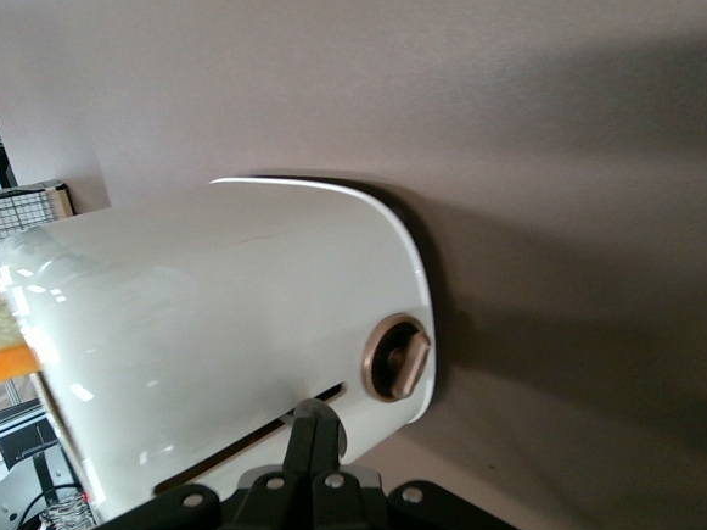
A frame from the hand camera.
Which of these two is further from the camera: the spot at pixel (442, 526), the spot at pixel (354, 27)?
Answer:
The spot at pixel (354, 27)
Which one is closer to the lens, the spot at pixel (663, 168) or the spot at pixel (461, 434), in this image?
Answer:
The spot at pixel (663, 168)
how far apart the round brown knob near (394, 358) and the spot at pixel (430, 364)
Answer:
0.028 meters
